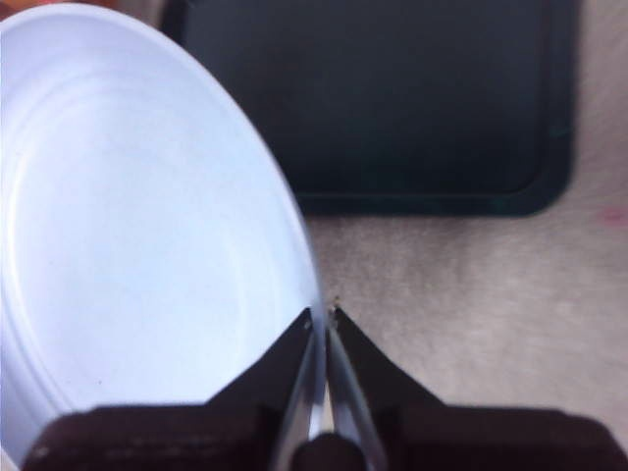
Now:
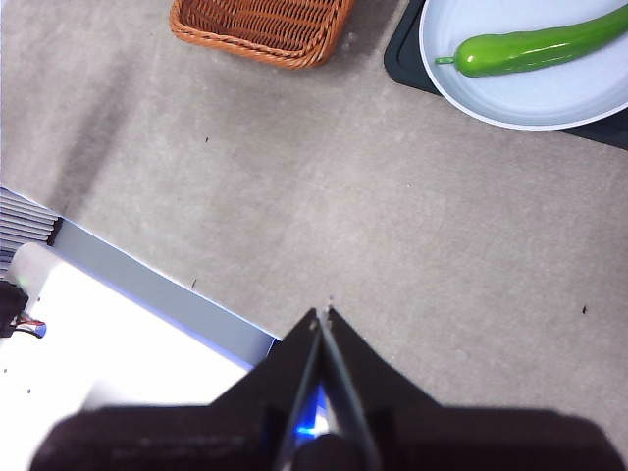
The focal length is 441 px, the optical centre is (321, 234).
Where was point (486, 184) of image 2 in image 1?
hidden
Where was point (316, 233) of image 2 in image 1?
hidden
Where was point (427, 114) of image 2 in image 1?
hidden
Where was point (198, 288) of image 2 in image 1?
out of view
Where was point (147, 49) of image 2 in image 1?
out of view
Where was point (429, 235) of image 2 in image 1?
hidden
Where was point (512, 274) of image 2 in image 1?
hidden
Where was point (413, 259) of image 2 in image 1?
hidden
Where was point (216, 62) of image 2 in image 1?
out of view
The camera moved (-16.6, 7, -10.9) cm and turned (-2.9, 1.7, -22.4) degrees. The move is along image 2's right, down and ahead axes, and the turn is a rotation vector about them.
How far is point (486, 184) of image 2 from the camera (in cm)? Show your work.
In image 1: hidden, so can't triangulate
Depth: about 36.6 cm
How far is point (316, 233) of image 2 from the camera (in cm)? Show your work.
In image 1: hidden, so can't triangulate
Depth: about 41.2 cm
